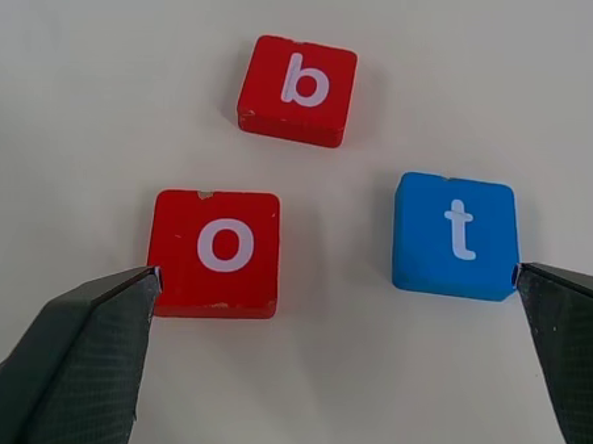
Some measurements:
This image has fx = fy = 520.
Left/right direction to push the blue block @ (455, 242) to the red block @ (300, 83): left.
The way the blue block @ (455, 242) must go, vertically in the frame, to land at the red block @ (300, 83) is up.
